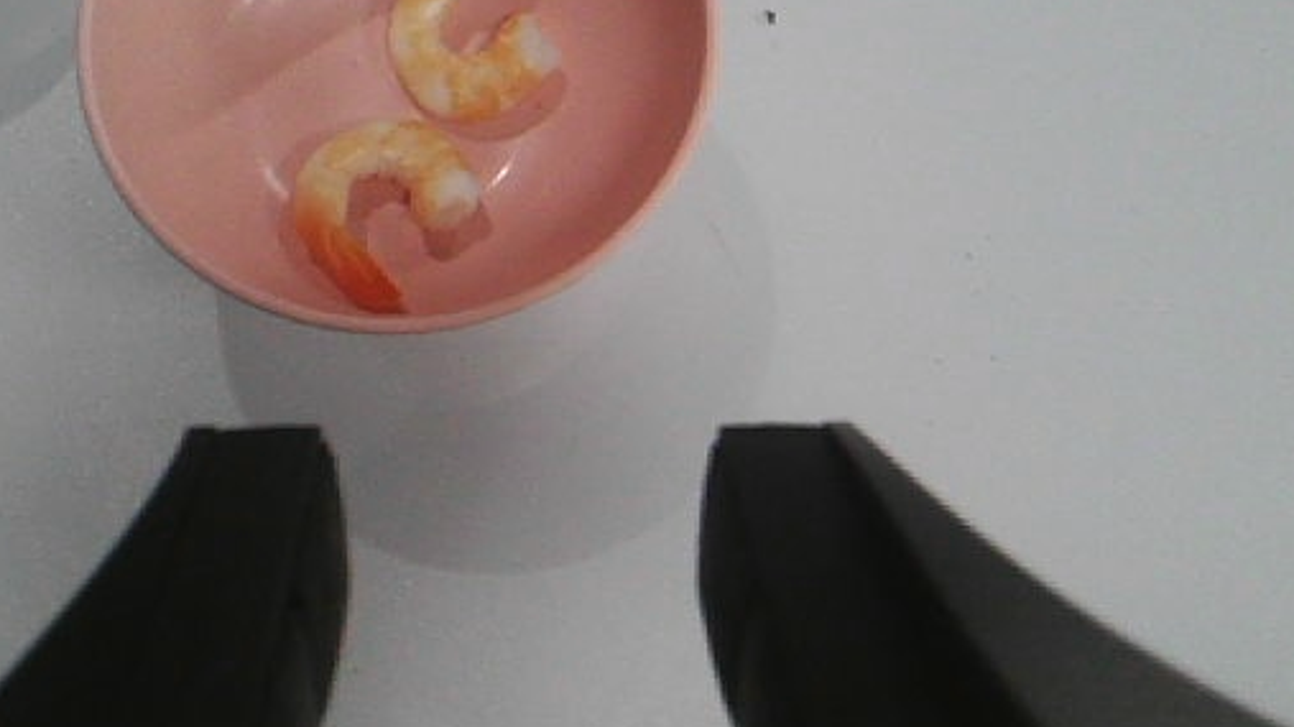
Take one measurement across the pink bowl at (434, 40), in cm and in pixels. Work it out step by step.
Actual size: about 13.2 cm
Endpoints: (80, 40), (713, 40)
Size in pixels = 713 - 80 = 633 px
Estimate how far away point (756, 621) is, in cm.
9.1
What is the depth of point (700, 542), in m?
0.111
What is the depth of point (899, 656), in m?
0.083
